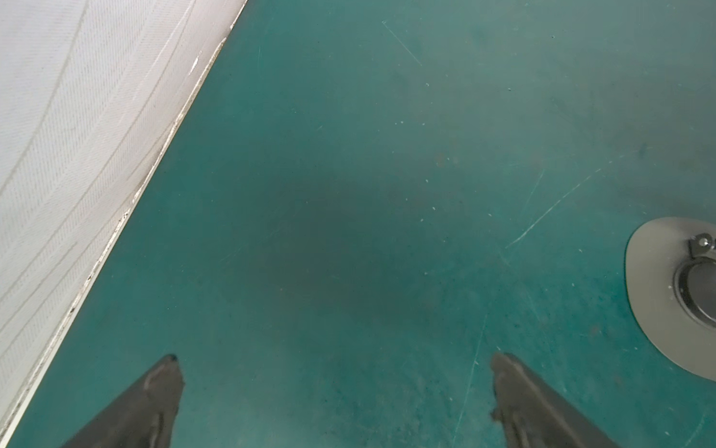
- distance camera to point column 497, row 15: 26.1 cm
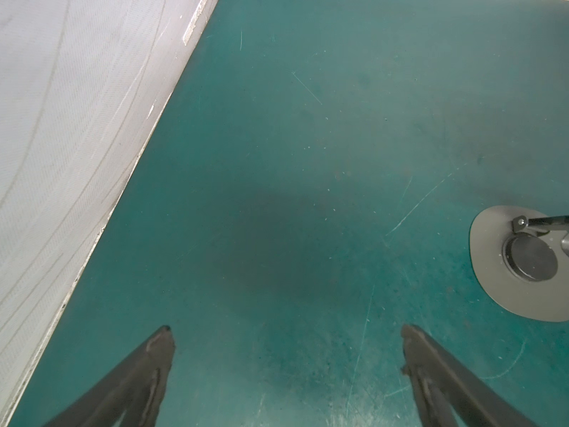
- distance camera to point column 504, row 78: 24.5 cm
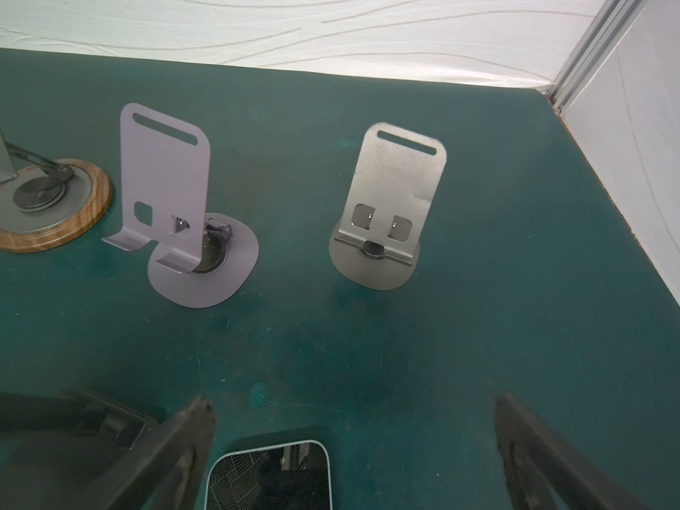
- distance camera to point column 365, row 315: 23.8 cm
